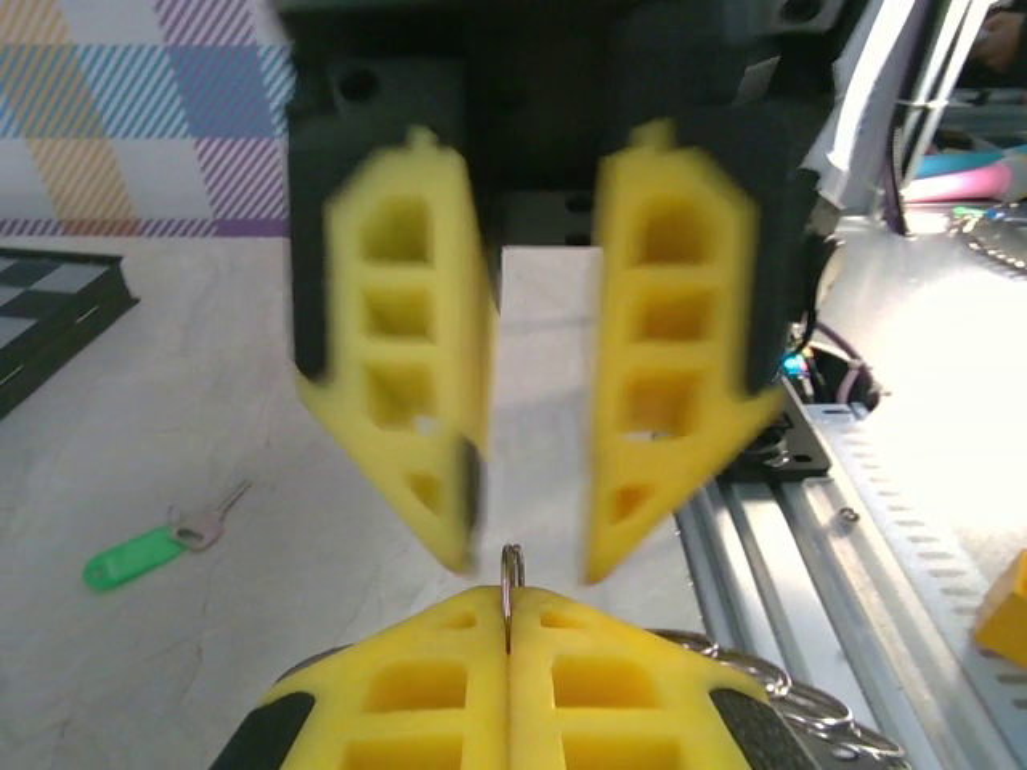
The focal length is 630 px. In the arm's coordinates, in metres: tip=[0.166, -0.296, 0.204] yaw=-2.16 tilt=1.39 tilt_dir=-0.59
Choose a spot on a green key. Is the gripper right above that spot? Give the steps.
Green key: pixel (135, 559)
Where the gripper would land: below the image
Gap right in the image ≈ -0.193 m
Gap up in the image ≈ 0.154 m
Image right, in the arm's axes = (cos(yaw), sin(yaw)) = (cos(-2.16), sin(-2.16)) = (-0.556, -0.831)
Image up, in the arm's axes = (-sin(yaw), cos(yaw)) = (0.831, -0.556)
Move = gap right × image right + gap up × image up = -0.193 × (-0.556, -0.831) + 0.154 × (0.831, -0.556) = (0.235, 0.075) m
New position = tip + move = (0.166, -0.296) + (0.235, 0.075) = (0.401, -0.221) m
Distance to move = √(0.235² + 0.075²) = 0.247 m
Lined up (within 0.02 m)? 0.247 ≥ 0.02, so no
